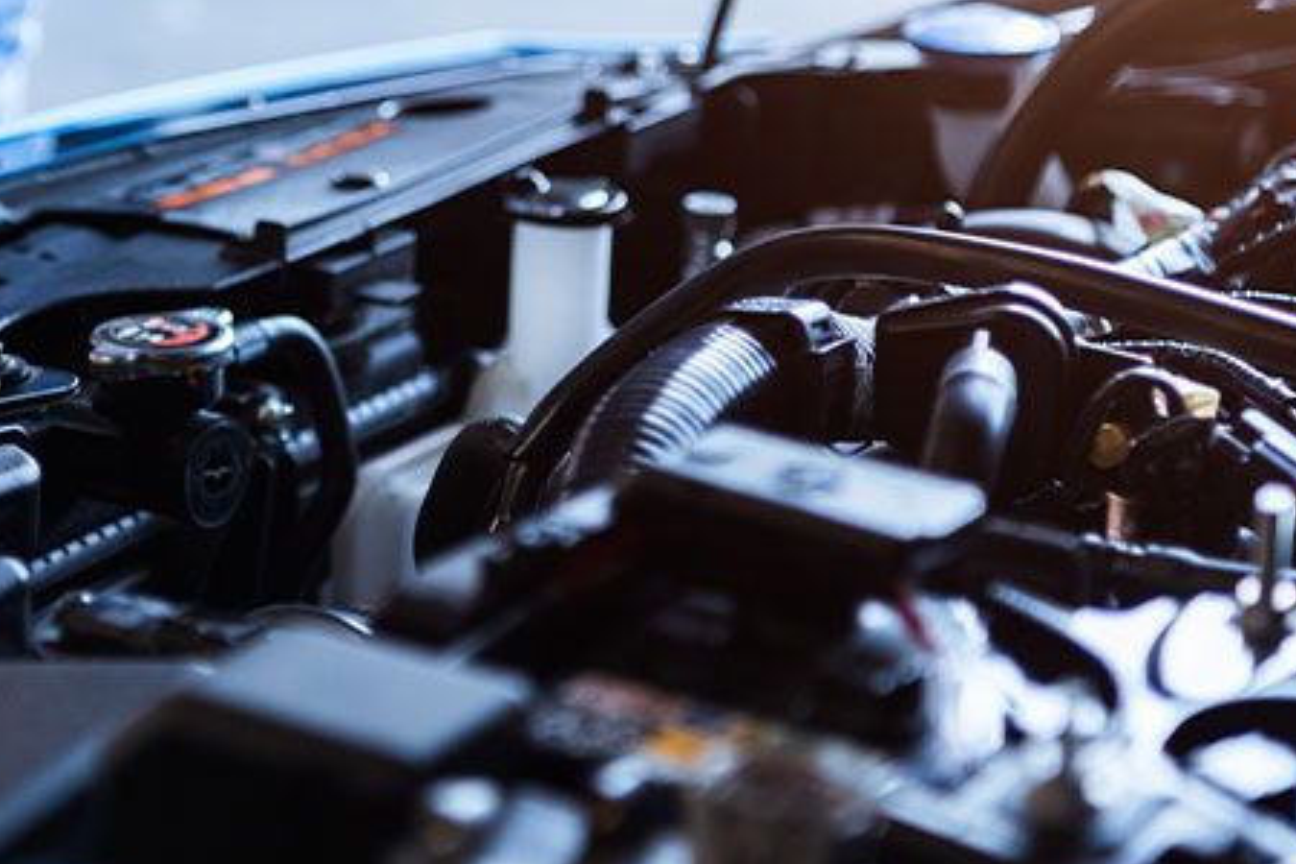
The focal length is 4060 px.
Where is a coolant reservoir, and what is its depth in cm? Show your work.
Location: (502, 384)
Edge pixels: (341, 603), (612, 188)
Size in the image = √((612 - 341)² + (603 - 188)²) = 496 px
Physical size ≈ 15.6 cm
Distance = focal length × physical size / size in the image = 4060 × 15.6 / 496 = 127.7 cm
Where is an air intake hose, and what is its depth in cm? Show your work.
Location: (721, 387)
Edge pixels: (565, 459), (862, 329)
Size in the image = √((862 - 565)² + (459 - 329)²) = 324 px
Physical size ≈ 8.8 cm
Distance = focal length × physical size / size in the image = 4060 × 8.8 / 324 = 110.3 cm
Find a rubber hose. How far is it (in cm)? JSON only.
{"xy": [931, 269], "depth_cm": 112.7}
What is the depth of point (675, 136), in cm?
142.3
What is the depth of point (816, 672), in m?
0.863
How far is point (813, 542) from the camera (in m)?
0.871
